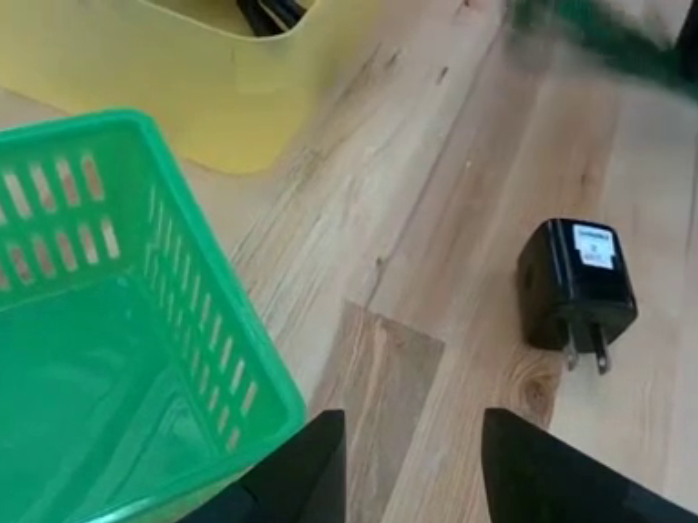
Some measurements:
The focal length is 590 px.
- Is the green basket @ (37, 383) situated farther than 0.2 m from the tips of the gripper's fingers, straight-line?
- No.
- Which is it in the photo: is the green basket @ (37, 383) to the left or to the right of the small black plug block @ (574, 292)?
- Left.
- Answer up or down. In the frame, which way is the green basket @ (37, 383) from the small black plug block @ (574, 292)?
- Down.
